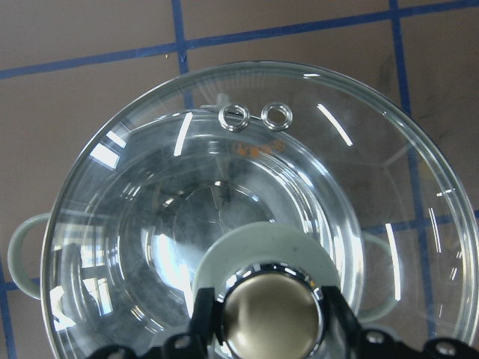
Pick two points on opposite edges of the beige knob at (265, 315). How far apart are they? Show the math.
True size ≈ 3.7 cm
Opposite edges: (224, 315), (318, 315)
Size in pixels = 318 - 224 = 94 px
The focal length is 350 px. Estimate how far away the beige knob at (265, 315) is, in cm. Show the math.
Depth = focal length × true size / size in pixels = 350 × 3.7 / 94 = 13.8 cm
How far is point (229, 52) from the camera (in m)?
0.379
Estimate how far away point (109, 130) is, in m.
0.201
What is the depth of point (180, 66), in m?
0.379
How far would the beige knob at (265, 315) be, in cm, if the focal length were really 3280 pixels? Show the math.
Depth = focal length × true size / size in pixels = 3280 × 3.7 / 94 = 129.1 cm
